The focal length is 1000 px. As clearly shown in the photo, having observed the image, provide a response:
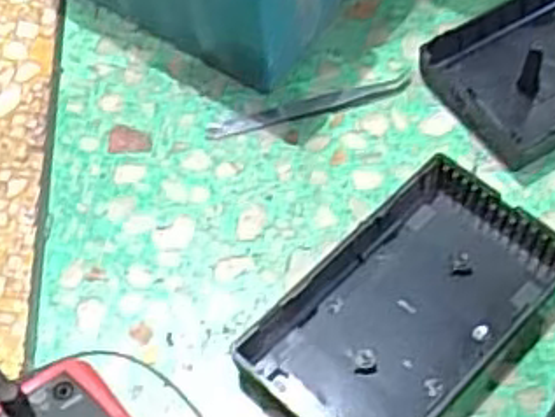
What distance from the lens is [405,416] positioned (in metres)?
0.46

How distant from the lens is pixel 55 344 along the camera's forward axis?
0.48 meters

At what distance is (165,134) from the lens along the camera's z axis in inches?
21.58

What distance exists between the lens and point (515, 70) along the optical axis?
0.57 meters

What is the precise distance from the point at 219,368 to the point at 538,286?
158mm

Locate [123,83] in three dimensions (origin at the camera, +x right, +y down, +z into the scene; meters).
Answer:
(-0.088, -0.072, 0.572)

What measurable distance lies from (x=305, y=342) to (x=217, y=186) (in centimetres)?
10.6

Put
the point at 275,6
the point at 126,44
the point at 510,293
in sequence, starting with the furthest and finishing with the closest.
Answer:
the point at 126,44 > the point at 275,6 > the point at 510,293

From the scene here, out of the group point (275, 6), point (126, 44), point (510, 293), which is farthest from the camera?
point (126, 44)

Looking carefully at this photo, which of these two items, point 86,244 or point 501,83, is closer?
point 86,244

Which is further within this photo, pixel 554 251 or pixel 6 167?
pixel 6 167

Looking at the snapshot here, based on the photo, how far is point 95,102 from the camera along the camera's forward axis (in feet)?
1.85

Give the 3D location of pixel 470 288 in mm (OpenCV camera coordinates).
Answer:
(94, 39, 485)

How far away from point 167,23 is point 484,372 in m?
0.28

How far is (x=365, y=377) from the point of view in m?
0.46

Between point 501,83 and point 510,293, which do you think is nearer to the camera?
point 510,293

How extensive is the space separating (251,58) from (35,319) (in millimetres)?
188

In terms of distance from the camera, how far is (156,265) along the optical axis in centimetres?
50.2

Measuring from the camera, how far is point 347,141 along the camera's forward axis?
0.55 metres

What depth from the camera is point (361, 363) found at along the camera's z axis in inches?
18.18

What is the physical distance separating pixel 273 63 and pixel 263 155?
0.06 metres

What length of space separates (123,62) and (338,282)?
0.641ft

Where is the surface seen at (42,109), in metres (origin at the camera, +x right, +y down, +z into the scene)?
(-0.133, -0.056, 0.564)
